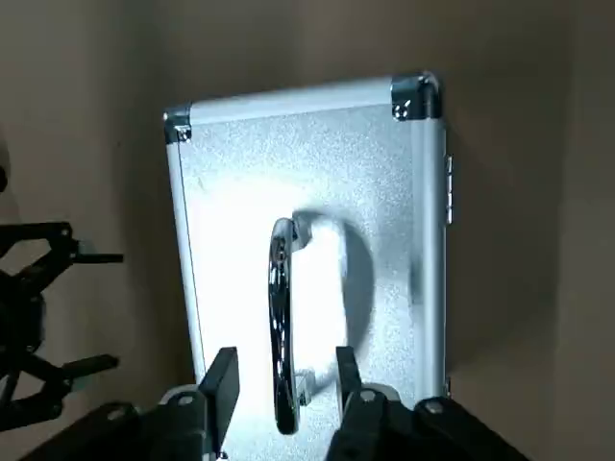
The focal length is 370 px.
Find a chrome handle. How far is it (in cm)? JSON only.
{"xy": [286, 240], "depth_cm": 17.2}
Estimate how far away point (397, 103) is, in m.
0.171
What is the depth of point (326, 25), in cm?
32.9
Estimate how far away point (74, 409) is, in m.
0.543
